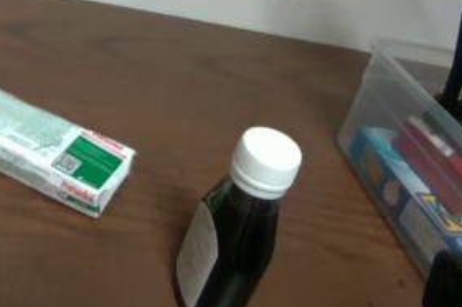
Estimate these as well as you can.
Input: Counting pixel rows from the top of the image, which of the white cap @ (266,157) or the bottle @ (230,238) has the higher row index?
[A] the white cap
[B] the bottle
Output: [B] the bottle
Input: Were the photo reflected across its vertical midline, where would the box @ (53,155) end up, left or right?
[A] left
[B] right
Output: [B] right
